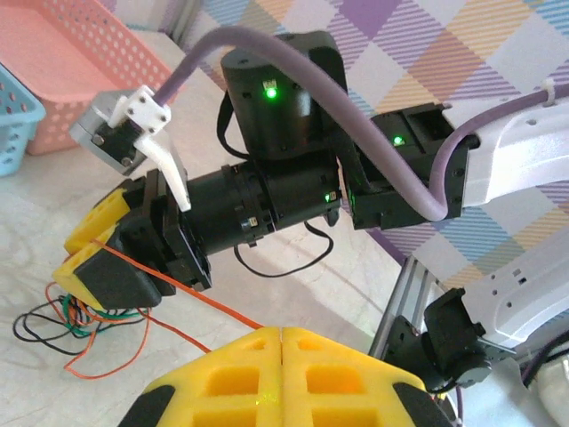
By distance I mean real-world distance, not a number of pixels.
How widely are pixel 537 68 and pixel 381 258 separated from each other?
15.59 inches

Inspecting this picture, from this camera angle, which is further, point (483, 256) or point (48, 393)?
point (483, 256)

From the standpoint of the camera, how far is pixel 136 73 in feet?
1.653

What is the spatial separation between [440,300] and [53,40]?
0.641 metres

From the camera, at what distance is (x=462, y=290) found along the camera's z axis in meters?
0.398

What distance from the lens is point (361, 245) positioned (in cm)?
64.0

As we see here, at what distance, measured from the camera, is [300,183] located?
23.3 cm

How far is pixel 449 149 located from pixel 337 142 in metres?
0.065

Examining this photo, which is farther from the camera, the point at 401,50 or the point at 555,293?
the point at 401,50

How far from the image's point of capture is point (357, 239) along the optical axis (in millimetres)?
646

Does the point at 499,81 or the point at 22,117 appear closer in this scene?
the point at 22,117

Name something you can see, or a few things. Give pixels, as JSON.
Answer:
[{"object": "cables", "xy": [62, 333]}, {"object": "orange cable", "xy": [196, 294]}]

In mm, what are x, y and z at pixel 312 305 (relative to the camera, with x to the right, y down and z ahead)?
(44, 120, 461)

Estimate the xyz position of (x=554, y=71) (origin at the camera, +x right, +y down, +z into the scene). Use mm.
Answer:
(430, -224, 541)

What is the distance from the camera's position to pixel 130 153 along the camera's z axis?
196mm

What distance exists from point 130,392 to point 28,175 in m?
0.237

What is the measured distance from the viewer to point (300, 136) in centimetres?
20.9

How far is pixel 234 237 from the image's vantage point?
240mm
